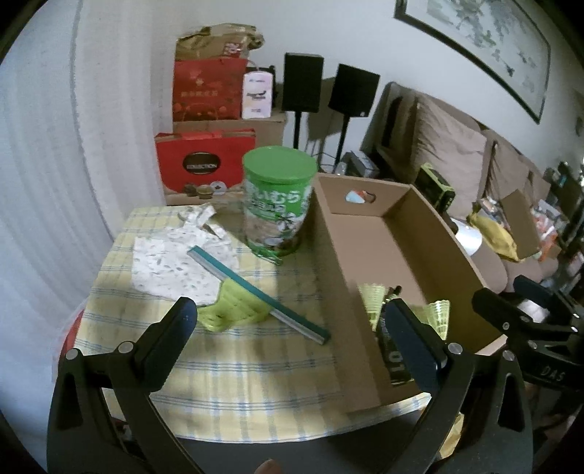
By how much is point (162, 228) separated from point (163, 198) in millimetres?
266

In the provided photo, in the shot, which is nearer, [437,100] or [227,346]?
[227,346]

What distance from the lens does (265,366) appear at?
0.227 meters

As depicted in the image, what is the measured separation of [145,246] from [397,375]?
0.381 meters

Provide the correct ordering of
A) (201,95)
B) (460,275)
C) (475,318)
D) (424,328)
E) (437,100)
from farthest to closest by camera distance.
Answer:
(437,100) > (201,95) > (460,275) > (475,318) > (424,328)

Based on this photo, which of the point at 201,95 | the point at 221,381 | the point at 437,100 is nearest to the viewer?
the point at 221,381

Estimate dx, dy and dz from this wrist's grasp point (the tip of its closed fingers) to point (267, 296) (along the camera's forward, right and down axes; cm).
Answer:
(16.1, -3.0, 4.6)

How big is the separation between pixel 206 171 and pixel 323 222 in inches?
18.85

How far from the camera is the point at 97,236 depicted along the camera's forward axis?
35.8cm

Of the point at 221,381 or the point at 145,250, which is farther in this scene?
the point at 145,250

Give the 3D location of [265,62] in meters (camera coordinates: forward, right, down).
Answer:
(0.792, -0.111, -0.777)

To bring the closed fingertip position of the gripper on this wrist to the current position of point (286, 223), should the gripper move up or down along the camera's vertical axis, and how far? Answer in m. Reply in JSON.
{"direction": "up", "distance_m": 0.052}

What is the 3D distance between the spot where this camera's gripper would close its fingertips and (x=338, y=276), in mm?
123

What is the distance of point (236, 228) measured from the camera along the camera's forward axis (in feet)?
1.291

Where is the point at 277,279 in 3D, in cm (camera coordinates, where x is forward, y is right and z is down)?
(32.5, -1.8, 6.4)

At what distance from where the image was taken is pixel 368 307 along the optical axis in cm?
25.1

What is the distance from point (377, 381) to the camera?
0.474 feet

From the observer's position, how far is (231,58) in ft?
1.635

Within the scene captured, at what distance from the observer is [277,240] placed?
0.332m

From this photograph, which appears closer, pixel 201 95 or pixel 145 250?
pixel 145 250

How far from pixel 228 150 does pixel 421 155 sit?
2.542ft

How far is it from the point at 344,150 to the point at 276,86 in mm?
506

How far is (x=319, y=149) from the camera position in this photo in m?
1.131

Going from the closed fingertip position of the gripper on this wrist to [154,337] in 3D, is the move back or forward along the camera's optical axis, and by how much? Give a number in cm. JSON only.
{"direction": "back", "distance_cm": 6.5}

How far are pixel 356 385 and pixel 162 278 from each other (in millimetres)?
281

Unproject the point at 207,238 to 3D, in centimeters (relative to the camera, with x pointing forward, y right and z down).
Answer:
(35.0, -13.5, 0.5)

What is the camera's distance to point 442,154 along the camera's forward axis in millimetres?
786
